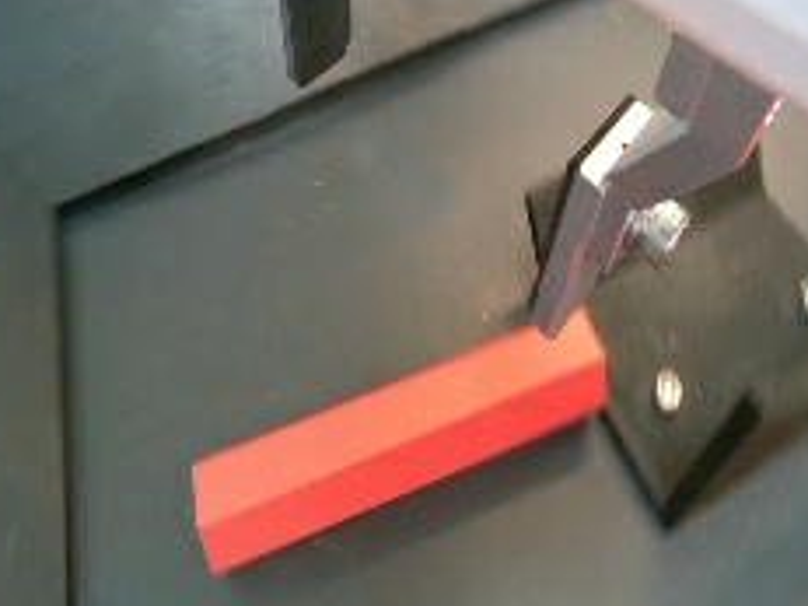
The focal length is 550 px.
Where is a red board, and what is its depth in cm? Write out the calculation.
Pixel: (264, 495)
Opposite edges: (196, 523), (602, 350)
Size in the image = √((602 − 196)² + (523 − 350)²) = 441 px
Physical size ≈ 14.9 cm
Distance = focal length × physical size ÷ size in the image = 550 × 14.9 ÷ 441 = 18.6 cm
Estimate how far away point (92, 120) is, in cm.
28.2
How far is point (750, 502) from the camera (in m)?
0.201
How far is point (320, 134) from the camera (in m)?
0.305
